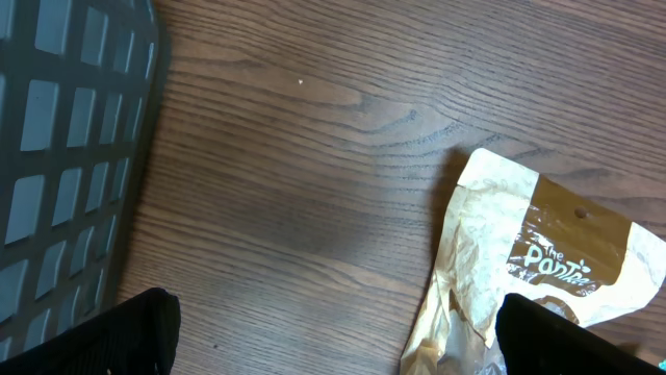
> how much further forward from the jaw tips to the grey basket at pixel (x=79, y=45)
approximately 7 cm
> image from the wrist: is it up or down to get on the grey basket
up
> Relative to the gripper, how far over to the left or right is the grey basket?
left by 10 cm
